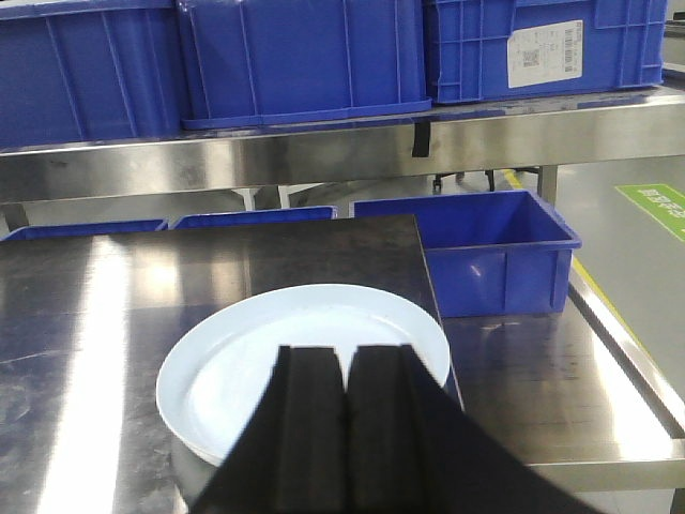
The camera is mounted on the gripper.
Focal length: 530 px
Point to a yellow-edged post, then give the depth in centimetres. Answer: I can't find the yellow-edged post in this picture.
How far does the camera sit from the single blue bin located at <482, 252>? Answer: roughly 108.0 centimetres
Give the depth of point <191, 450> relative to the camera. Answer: roughly 28.1 centimetres
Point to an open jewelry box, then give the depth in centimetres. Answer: This image doesn't seem to have an open jewelry box in it.
